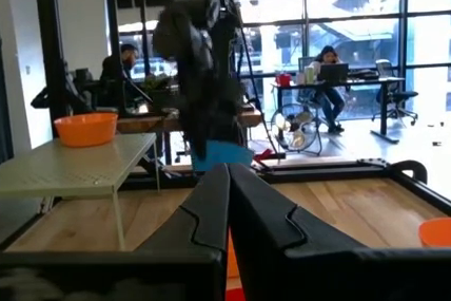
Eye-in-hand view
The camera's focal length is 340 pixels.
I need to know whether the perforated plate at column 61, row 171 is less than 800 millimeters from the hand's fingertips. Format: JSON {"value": true}
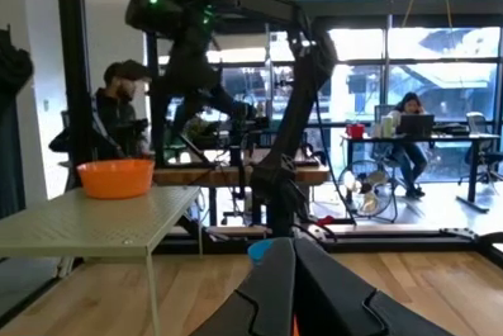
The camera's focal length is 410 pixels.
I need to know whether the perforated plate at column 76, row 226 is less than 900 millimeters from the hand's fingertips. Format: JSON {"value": true}
